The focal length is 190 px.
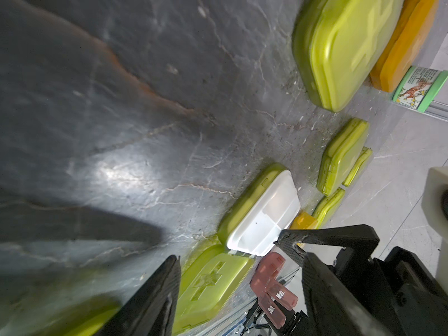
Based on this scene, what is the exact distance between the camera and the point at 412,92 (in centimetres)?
28.8

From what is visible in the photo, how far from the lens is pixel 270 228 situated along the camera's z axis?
150 mm

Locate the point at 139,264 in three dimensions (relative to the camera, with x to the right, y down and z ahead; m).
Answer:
(-0.041, 0.044, 0.099)

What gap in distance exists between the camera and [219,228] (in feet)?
0.436

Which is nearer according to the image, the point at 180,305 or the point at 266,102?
the point at 266,102

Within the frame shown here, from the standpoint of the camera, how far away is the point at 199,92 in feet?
0.230

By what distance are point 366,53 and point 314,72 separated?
0.039m

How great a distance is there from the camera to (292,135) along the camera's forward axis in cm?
13.4

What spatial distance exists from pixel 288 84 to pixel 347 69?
3.2cm

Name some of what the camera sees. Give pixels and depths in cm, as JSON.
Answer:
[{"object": "reddish translucent strip box", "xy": [275, 291], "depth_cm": 24.9}]

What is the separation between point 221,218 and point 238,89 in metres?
0.079

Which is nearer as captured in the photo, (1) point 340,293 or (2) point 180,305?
(1) point 340,293

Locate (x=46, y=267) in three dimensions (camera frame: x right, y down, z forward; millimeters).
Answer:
(-58, 31, 69)

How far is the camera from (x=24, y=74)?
43 millimetres

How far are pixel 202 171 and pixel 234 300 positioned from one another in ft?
0.805

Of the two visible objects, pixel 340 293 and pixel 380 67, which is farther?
pixel 380 67

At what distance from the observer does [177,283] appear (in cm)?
9.7

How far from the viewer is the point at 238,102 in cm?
8.5
